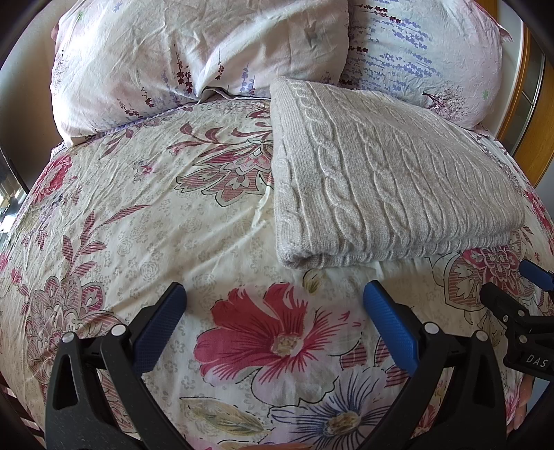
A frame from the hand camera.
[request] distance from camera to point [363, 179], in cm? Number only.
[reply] 10.7
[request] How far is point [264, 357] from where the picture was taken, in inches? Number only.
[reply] 3.5
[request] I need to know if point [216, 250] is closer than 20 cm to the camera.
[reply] yes
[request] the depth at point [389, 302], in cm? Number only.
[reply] 8.4
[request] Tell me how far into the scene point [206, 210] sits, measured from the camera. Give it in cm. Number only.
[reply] 14.2
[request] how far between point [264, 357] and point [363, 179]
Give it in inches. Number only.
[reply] 4.2
